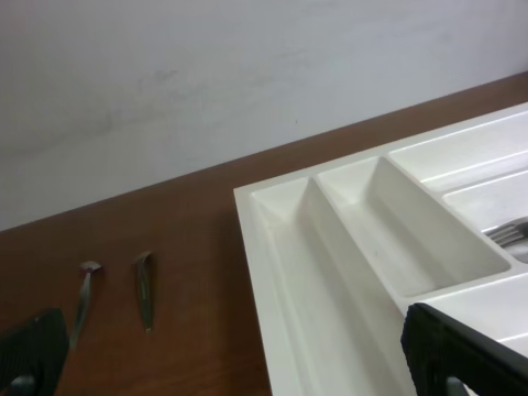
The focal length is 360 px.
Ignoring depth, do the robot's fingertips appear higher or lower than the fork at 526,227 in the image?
lower
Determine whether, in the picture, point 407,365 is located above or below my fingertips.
below
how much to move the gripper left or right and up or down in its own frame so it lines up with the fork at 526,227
right: 10.1 inches, then down: 3.5 inches
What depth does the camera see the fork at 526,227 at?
around 12.4 inches
